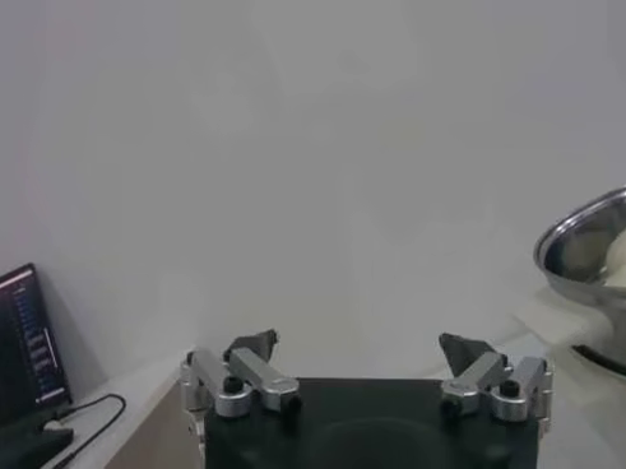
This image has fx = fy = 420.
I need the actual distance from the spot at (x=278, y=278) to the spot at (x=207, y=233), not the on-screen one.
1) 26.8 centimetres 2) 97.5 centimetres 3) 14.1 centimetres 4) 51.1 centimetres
3
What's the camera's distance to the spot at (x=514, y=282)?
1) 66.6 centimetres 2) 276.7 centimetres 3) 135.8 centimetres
1
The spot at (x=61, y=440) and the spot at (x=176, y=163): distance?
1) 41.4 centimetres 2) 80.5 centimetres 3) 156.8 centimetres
1
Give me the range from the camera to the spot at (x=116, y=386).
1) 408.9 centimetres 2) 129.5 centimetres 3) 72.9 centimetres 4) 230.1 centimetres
3
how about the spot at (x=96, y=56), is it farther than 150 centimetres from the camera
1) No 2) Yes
1
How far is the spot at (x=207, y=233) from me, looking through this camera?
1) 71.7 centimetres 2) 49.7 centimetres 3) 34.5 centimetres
1
